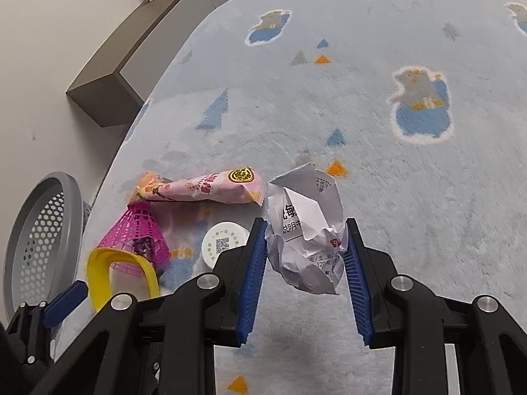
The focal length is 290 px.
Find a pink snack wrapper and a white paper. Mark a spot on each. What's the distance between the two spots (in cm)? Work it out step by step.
Pink snack wrapper: at (241, 184), depth ≈ 19.6 cm
White paper: at (306, 231), depth ≈ 10.3 cm
Gap across the image ≈ 4.5 cm
Depth gap = 19.6 - 10.3 = 9.3 cm
Distance = √(gap across the image² + depth gap²) = √(4.5² + 9.3²) = 10.3 cm
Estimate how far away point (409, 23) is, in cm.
29.0
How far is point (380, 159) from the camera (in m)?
0.210
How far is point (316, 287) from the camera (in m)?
0.101
